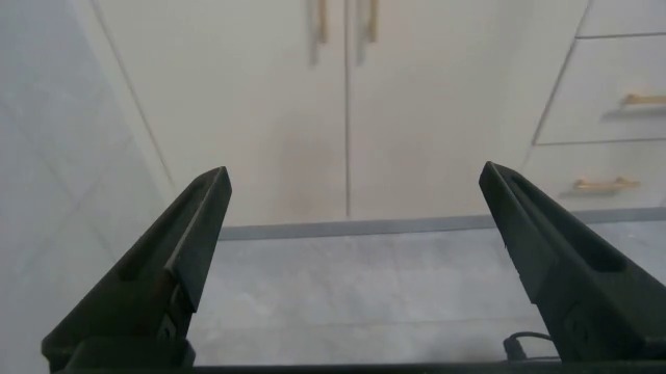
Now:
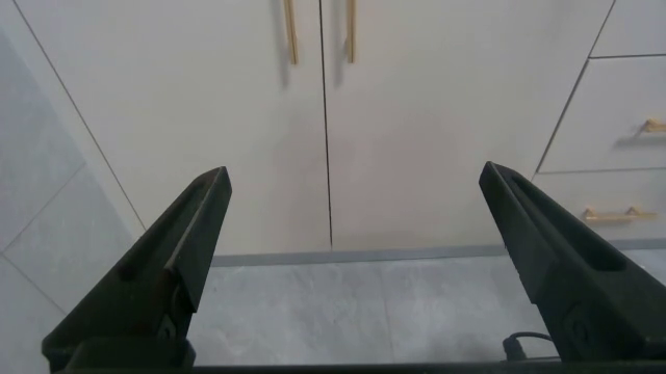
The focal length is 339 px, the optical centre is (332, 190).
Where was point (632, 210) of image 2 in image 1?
[619, 179]
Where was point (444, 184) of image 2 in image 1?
[451, 155]
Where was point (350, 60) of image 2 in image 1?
[371, 40]
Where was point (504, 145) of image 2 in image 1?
[504, 118]
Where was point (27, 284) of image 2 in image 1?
[89, 236]
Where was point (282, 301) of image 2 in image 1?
[302, 270]
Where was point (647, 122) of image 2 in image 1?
[630, 95]
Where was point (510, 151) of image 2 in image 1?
[510, 123]
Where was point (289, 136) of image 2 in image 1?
[315, 109]
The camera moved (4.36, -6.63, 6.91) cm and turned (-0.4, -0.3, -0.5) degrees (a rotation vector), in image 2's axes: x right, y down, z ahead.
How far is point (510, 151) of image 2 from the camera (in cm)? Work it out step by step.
In image 1: (510, 123)
Lens distortion: small
With the camera's turn undone = (510, 123) rotated by (0.4, 0.3, 0.5) degrees = (513, 122)
Shift in y = 122 - 151 = -29 px
Pixels from centre = 122 - 190 = -68 px
Depth = (focal length · move down - pixels from centre · move ahead) / shift = (339 · (-6.63) - (-68) · 6.91) / (-29) = (-2247.57 - (-469.88)) / (-29) = -1777.69 / (-29) = 61.3 cm
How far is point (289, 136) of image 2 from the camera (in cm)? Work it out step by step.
In image 1: (315, 109)
Lens distortion: small
With the camera's turn undone = (315, 109) rotated by (0.4, 0.3, 0.5) degrees = (317, 106)
Shift in y = 106 - 136 = -30 px
Pixels from centre = 106 - 190 = -84 px
Depth = (focal length · move down - pixels from centre · move ahead) / shift = (339 · (-6.63) - (-84) · 6.91) / (-30) = (-2247.57 - (-580.44)) / (-30) = -1667.13 / (-30) = 55.6 cm
